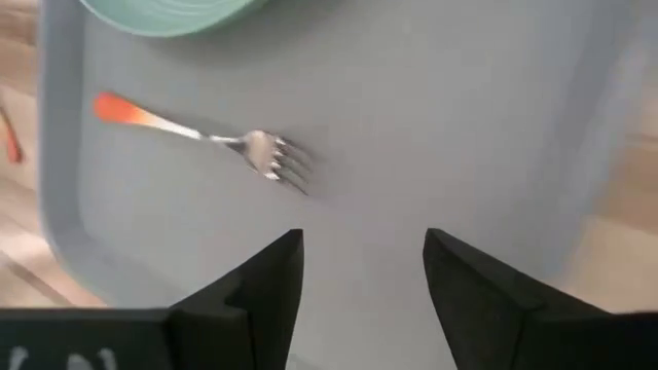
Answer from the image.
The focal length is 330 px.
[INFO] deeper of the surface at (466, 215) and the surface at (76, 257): surface at (76, 257)
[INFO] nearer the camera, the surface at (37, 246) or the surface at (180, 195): surface at (180, 195)
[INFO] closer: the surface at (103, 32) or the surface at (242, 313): surface at (242, 313)
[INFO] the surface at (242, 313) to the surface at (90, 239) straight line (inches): 11.9
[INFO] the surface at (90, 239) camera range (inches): 11.2
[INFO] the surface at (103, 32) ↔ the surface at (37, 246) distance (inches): 9.3
